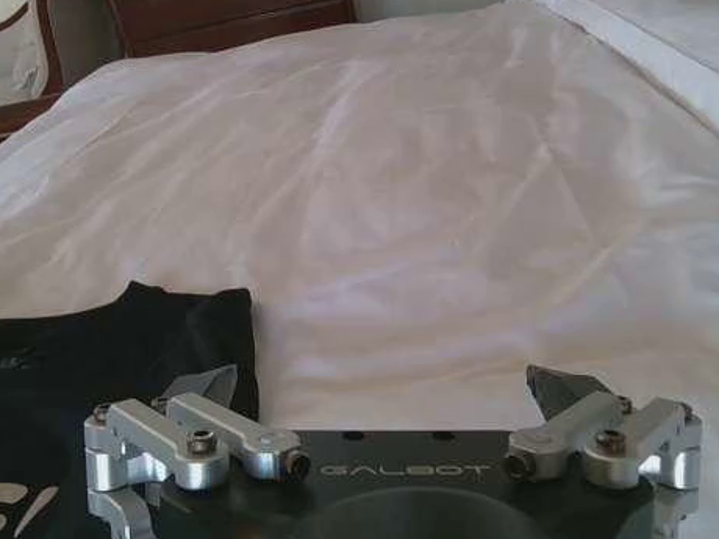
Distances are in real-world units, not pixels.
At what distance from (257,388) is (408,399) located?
0.350ft

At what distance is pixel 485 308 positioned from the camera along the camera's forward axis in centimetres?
43.9

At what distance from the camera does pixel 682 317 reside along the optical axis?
0.390m

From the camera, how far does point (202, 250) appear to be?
23.07 inches

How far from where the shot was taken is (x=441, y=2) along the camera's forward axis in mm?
3196

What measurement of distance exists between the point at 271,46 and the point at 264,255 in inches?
35.59

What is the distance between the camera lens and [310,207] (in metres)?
0.616

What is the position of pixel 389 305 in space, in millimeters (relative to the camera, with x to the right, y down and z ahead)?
(23, 27, 469)

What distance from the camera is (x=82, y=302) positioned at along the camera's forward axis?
0.554 m

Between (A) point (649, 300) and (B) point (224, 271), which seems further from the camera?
(B) point (224, 271)

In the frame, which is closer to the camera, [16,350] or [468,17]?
[16,350]

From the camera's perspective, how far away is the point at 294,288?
0.514 m

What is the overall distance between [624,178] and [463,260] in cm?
18.0

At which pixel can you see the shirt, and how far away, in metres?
[32, 419], 0.432 metres

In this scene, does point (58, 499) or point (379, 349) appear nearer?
point (58, 499)

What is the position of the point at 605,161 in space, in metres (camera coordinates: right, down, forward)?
(0.235, -0.103, 0.580)

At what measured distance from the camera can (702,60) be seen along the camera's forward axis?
0.618m

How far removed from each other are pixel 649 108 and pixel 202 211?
497mm
